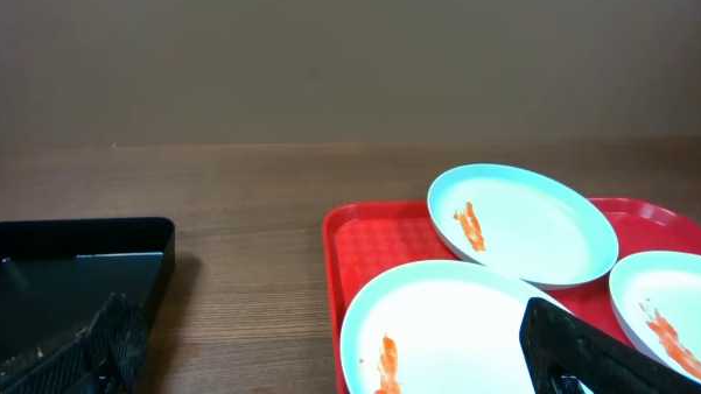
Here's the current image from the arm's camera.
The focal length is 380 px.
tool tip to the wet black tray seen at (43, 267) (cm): 36.5
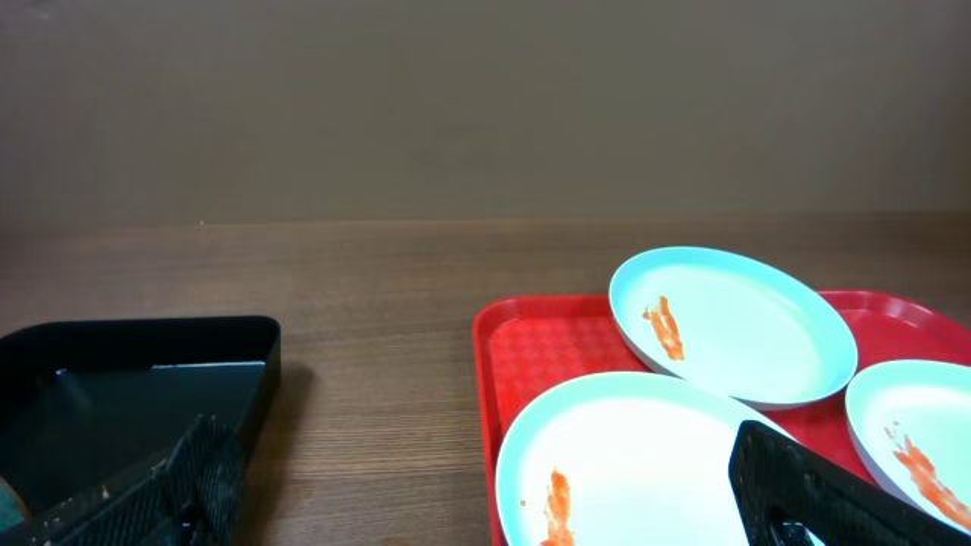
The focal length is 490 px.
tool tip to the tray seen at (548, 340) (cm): 30.7
